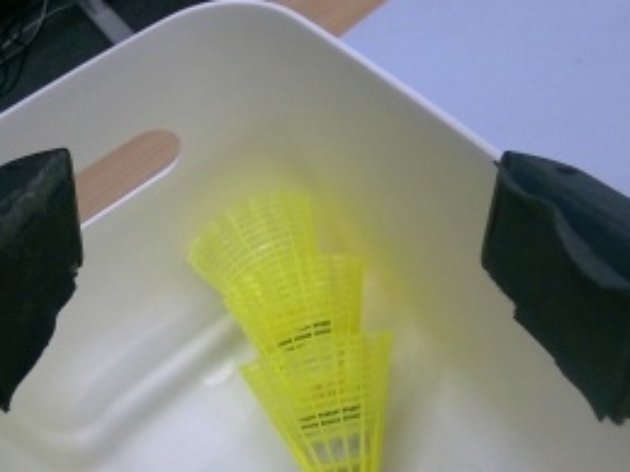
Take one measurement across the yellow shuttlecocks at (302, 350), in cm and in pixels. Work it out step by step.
Actual size ≈ 5.5 cm
Edge pixels: (243, 377), (363, 323)
Size in the image = √((363 - 243)² + (377 - 323)²) = 132 px
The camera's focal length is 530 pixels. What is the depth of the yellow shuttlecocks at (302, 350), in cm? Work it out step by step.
Distance from the camera = focal length · actual size / size in the image = 530 · 5.5 / 132 = 22.1 cm
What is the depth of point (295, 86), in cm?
19.0
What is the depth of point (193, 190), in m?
0.233
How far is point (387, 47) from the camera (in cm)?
35.4
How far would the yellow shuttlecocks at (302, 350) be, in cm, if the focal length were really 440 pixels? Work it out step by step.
Distance from the camera = focal length · actual size / size in the image = 440 · 5.5 / 132 = 18.3 cm
